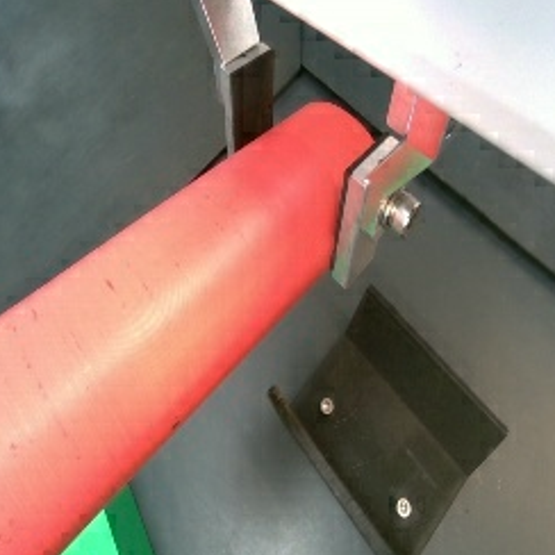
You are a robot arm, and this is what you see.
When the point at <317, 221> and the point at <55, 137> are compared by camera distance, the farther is the point at <55, 137>.
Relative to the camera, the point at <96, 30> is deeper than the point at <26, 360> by 9.4 inches.
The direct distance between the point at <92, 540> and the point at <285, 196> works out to 8.9 inches.
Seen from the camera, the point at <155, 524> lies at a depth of 11.0 inches.
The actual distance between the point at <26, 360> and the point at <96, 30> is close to 12.7 inches.
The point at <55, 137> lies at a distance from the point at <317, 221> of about 12.0 inches.
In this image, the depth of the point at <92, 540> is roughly 9.3 inches.
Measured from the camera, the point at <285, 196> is 5.2 inches away.
